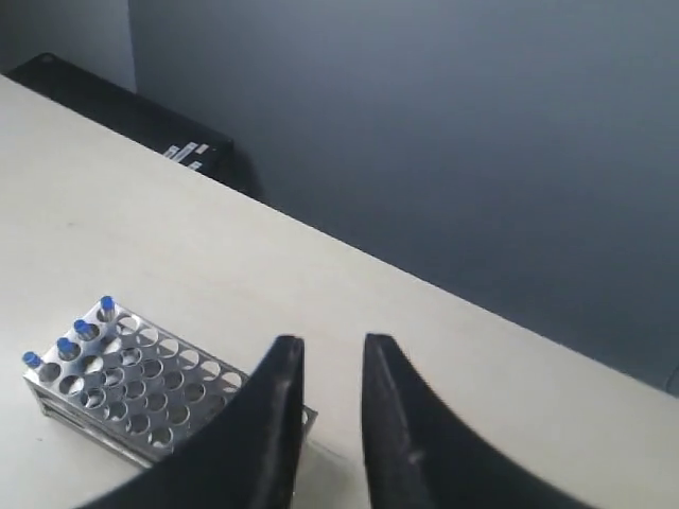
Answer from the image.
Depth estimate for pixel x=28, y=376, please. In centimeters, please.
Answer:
Somewhere near 51.7 centimeters.
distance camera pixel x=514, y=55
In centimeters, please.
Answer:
Maybe 86.0 centimeters.
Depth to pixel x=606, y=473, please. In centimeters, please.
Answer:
It's about 65.0 centimeters away.
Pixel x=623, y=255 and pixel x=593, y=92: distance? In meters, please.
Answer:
The distance is about 0.332 meters.
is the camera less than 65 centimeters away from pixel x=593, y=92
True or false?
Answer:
False
